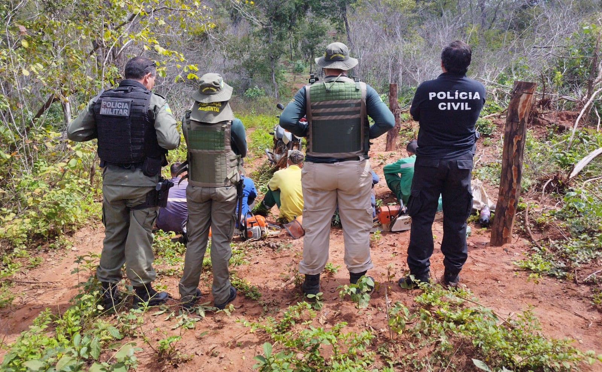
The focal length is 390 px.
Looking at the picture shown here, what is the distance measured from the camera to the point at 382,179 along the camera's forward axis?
22.5 ft

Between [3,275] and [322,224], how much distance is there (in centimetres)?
327

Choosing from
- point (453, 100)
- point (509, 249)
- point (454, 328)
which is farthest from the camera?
point (509, 249)

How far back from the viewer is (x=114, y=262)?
3162 mm

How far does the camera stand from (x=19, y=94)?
4910mm

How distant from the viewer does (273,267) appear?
407cm

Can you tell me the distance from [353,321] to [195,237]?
55.6 inches

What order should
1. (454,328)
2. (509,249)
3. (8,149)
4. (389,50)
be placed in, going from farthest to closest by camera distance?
(389,50) > (8,149) > (509,249) > (454,328)

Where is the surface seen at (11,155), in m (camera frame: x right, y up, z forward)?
(-3.49, 0.36, 4.70)

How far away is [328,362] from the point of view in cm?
233

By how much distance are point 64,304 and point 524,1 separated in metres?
22.7

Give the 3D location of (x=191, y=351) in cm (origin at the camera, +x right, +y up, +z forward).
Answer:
(-75, -113, 267)

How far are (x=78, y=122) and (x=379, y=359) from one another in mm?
2801

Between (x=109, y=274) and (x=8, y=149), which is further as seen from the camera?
(x=8, y=149)

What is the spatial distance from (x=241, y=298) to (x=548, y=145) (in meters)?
6.16

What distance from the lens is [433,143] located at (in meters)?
3.09

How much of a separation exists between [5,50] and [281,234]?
401cm

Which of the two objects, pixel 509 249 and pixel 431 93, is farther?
pixel 509 249

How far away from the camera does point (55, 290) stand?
372 cm

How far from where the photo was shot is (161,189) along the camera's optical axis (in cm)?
312

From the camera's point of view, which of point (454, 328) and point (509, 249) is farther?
point (509, 249)

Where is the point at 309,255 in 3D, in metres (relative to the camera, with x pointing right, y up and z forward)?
(0.07, -0.58, 3.23)

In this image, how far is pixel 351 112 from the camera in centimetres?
307
